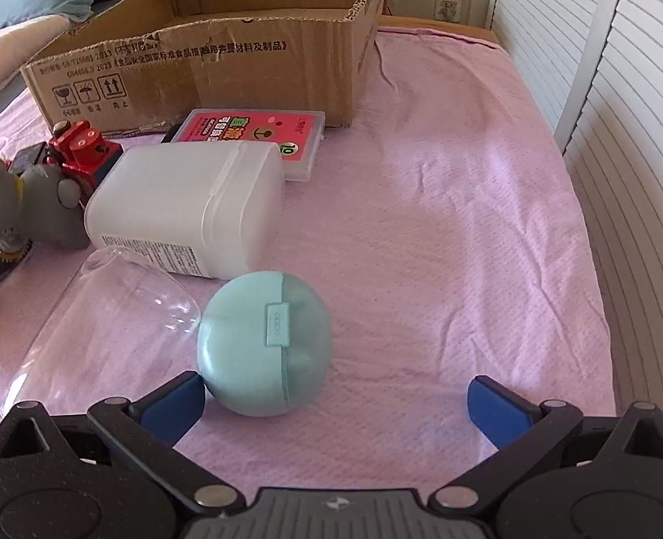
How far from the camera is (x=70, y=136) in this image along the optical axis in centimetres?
18.9

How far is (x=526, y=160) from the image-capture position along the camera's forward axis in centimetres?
22.9

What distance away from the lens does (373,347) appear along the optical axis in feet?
0.53

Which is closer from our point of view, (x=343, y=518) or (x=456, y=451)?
(x=343, y=518)

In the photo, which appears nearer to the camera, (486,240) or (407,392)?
(407,392)

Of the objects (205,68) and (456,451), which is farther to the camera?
(205,68)

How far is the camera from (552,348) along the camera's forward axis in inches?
6.03

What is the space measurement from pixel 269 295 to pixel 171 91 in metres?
0.17

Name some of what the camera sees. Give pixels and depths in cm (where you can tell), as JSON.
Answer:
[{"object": "white plastic container", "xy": [187, 209], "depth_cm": 16.0}, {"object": "pink card box", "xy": [252, 134]}, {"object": "mint round case", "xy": [266, 341], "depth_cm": 13.9}, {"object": "grey elephant toy", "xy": [22, 204], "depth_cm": 16.7}, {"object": "clear plastic cup", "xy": [121, 302]}]

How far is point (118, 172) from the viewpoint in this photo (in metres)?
0.18

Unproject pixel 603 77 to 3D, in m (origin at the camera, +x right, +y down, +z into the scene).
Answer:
(0.372, -0.269, 0.425)

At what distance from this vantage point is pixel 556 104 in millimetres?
655

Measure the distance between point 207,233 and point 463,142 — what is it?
0.569 feet

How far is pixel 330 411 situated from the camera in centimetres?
14.7

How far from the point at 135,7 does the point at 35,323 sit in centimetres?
34.8

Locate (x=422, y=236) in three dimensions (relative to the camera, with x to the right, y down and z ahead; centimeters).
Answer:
(4.5, -1.6, 19.8)

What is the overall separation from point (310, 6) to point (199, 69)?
0.25 meters

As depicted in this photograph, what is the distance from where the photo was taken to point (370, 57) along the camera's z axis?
306mm
